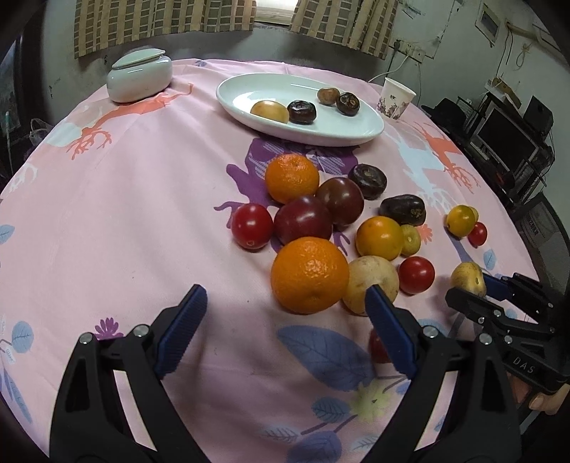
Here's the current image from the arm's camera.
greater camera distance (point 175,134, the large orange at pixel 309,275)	Point 175,134.
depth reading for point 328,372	11.1 cm.
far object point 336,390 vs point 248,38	Point 248,38.
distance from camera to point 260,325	12.4 cm.
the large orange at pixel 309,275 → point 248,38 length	107.9 cm.
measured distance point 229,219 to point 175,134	14.6 cm.
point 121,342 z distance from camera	5.9 cm.
